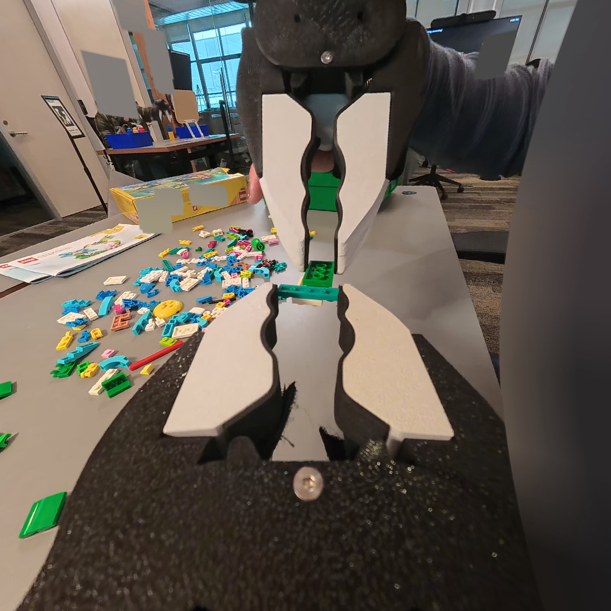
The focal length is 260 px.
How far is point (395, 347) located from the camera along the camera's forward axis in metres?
0.087

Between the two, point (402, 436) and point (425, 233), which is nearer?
point (402, 436)

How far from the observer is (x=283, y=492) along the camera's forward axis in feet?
0.158

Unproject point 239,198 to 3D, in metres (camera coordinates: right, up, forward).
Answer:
(-0.167, 0.271, 0.647)

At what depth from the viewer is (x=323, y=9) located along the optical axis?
0.121 m

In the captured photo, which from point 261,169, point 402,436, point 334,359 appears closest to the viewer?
point 402,436

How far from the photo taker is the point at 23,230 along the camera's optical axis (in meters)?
2.967

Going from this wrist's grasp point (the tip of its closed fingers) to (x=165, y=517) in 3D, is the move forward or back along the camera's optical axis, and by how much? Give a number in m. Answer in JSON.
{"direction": "back", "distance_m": 0.099}

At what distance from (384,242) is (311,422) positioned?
320 millimetres

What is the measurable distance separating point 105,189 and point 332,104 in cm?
489.6

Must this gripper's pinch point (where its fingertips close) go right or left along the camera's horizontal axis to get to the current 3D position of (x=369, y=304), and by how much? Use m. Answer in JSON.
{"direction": "right", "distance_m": 0.027}

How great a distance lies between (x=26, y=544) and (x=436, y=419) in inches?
8.51

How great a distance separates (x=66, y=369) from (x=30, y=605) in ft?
0.830

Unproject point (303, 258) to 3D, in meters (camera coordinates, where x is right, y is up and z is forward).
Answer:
(-0.001, 0.026, 0.146)

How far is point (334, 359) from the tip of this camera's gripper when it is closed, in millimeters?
101

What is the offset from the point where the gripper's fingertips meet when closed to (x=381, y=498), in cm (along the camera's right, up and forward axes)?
(1.4, -4.5, -9.6)

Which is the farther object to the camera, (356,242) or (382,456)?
(356,242)

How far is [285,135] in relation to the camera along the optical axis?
0.134m

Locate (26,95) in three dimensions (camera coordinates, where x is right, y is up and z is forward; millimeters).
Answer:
(-3080, 2324, 2834)

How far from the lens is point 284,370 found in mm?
218

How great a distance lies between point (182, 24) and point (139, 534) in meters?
6.659

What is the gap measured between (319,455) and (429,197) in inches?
24.74

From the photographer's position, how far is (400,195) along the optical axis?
623mm

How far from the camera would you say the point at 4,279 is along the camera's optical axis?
1.283 feet

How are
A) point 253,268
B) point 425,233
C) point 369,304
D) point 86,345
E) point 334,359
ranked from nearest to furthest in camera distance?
point 369,304
point 334,359
point 86,345
point 253,268
point 425,233

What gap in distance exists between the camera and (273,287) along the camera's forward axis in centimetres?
12.2

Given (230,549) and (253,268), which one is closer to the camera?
(230,549)
